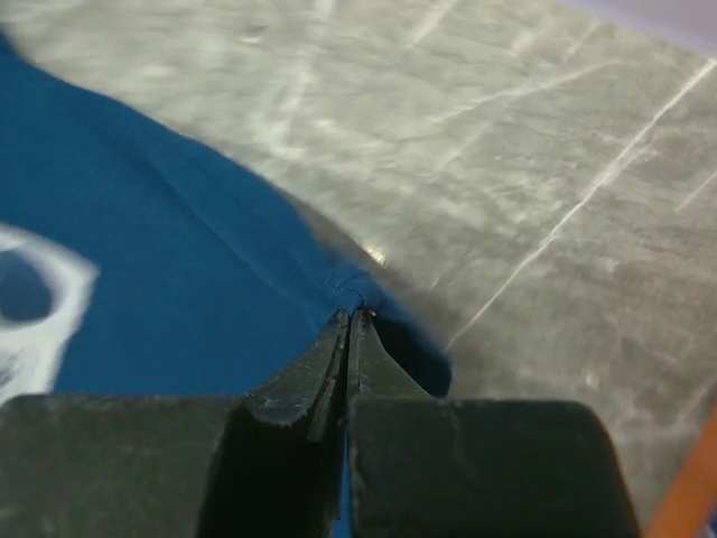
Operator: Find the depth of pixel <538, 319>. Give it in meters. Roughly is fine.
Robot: 0.26 meters
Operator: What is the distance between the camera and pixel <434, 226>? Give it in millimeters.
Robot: 272 millimeters
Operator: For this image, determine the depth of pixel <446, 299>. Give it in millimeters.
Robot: 268 millimeters
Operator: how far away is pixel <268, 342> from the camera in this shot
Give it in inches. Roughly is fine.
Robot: 11 inches
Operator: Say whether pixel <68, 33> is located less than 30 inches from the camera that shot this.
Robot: Yep
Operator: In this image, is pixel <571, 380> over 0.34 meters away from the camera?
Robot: Nope
